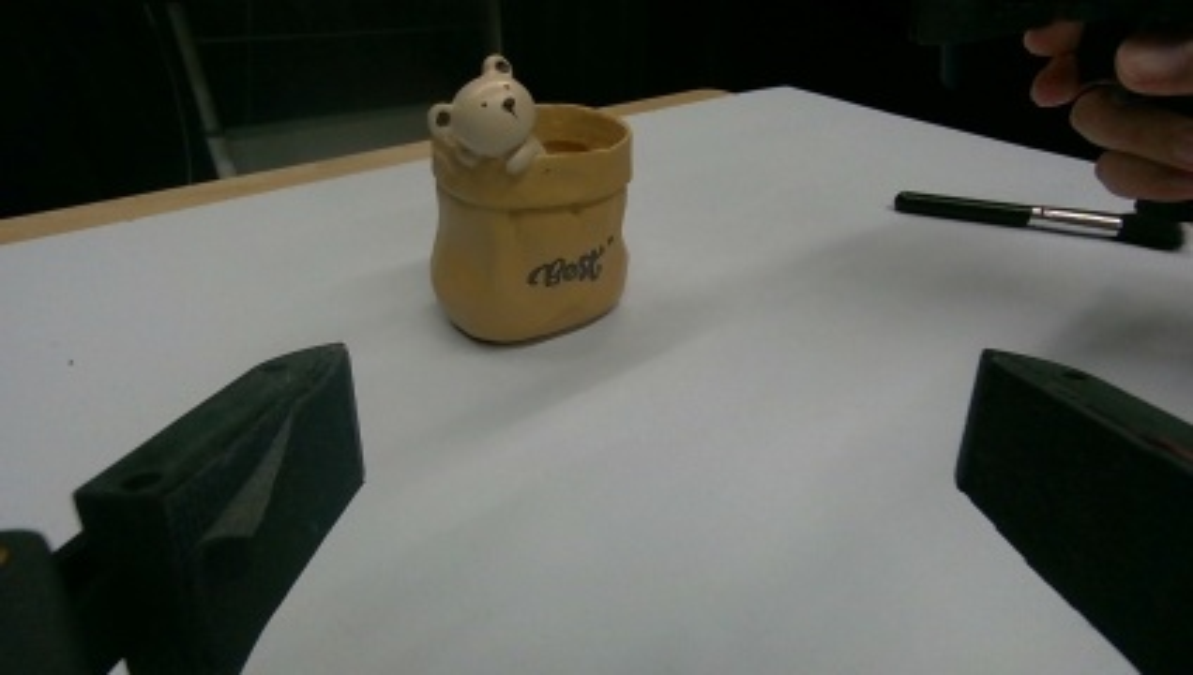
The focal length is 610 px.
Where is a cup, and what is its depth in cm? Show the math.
Position in the image: (530, 226)
Endpoints: (530, 97), (530, 338)
Size in the image = 338 - 97 = 241 px
True size ≈ 9.1 cm
Depth = focal length × true size / size in the image = 610 × 9.1 / 241 = 23.0 cm
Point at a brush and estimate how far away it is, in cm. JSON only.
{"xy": [1034, 215], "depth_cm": 35.6}
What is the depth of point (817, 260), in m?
0.324
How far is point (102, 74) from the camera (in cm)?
135.1
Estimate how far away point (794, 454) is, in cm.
20.6
